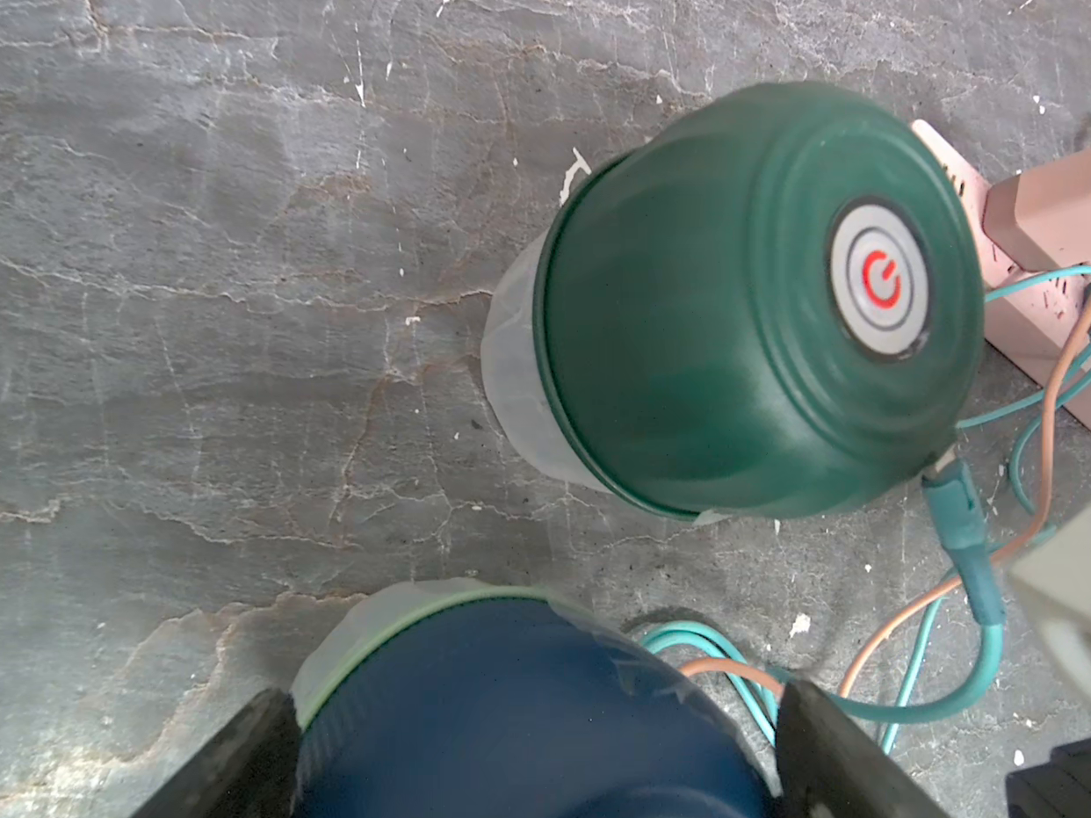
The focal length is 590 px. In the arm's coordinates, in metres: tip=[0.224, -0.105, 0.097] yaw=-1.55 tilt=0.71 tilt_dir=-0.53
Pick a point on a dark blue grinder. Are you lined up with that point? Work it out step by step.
Dark blue grinder: at (516, 812)
Spot straight below the gripper: (534, 726)
Offset right in the image ≈ -0.014 m
Offset up in the image ≈ 0.003 m
Image right, in the arm's axes = (cos(yaw), sin(yaw)) = (cos(-1.55), sin(-1.55)) = (0.021, -1.000)
Image up, in the arm's axes = (-sin(yaw), cos(yaw)) = (1.000, 0.021)
Move = offset right * image right + offset up * image up = -0.014 * (0.021, -1.000) + 0.003 * (1.000, 0.021) = (0.003, 0.014) m
Goal = tip + move = (0.224, -0.105) + (0.003, 0.014) = (0.227, -0.091) m
Length of the move = sqrt(0.003^2 + 0.014^2) = 0.014 m
Lined up (within 0.02 m)? 0.014 < 0.02, so yes
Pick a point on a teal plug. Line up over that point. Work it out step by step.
Teal plug: at (957, 519)
Spot straight below the gripper: (534, 726)
Offset right in the image ≈ 0.082 m
Offset up in the image ≈ 0.029 m
Image right, in the arm's axes = (cos(yaw), sin(yaw)) = (cos(-1.55), sin(-1.55)) = (0.021, -1.000)
Image up, in the arm's axes = (-sin(yaw), cos(yaw)) = (1.000, 0.021)
Move = offset right * image right + offset up * image up = 0.082 * (0.021, -1.000) + 0.029 * (1.000, 0.021) = (0.031, -0.081) m
Goal = tip + move = (0.224, -0.105) + (0.031, -0.081) = (0.255, -0.186) m
Length of the move = sqrt(0.031^2 + (-0.081)^2) = 0.087 m
Lined up to begin with (within 0.02 m)? 0.087 >= 0.02, so no
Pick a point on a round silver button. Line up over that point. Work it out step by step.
Round silver button: at (878, 290)
Spot straight below the gripper: (534, 726)
Offset right in the image ≈ 0.056 m
Offset up in the image ≈ 0.069 m
Image right, in the arm's axes = (cos(yaw), sin(yaw)) = (cos(-1.55), sin(-1.55)) = (0.021, -1.000)
Image up, in the arm's axes = (-sin(yaw), cos(yaw)) = (1.000, 0.021)
Move = offset right * image right + offset up * image up = 0.056 * (0.021, -1.000) + 0.069 * (1.000, 0.021) = (0.070, -0.055) m
Goal = tip + move = (0.224, -0.105) + (0.070, -0.055) = (0.294, -0.160) m
Length of the move = sqrt(0.070^2 + (-0.055)^2) = 0.089 m
Lined up to begin with (within 0.02 m)? 0.089 >= 0.02, so no
